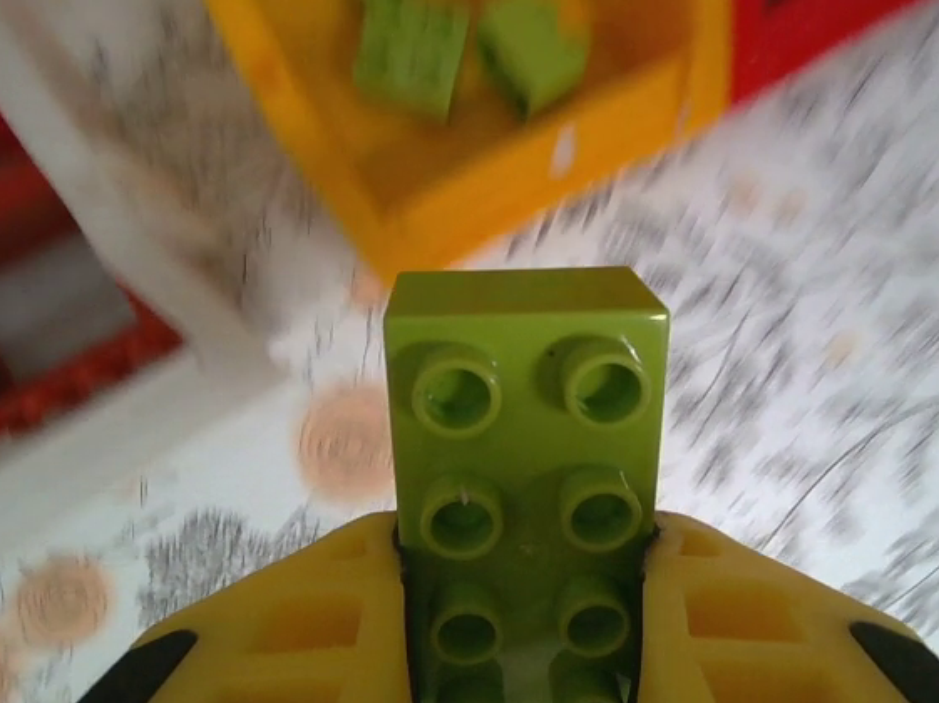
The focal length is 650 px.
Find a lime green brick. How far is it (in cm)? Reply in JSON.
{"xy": [409, 62], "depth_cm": 20.1}
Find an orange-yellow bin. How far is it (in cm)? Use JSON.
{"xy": [431, 198], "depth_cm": 17.8}
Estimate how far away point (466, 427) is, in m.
0.072
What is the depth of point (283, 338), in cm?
21.8
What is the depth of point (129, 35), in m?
0.215
